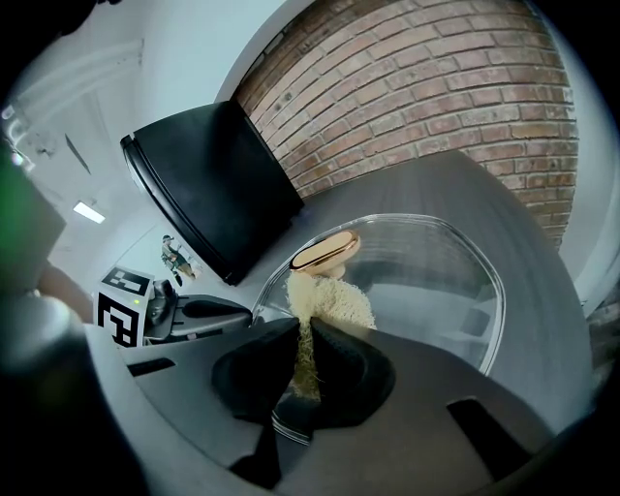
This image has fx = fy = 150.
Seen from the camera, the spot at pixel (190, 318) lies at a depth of 135 millimeters.
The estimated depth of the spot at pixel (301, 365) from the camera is 97 millimeters.
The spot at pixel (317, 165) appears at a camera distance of 621 millimeters.
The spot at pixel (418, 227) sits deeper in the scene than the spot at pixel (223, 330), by 33 millimeters.
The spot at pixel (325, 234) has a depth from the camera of 296 millimeters.
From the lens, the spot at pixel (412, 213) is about 210 millimeters away.
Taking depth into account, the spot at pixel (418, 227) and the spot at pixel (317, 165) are 567 millimeters apart.
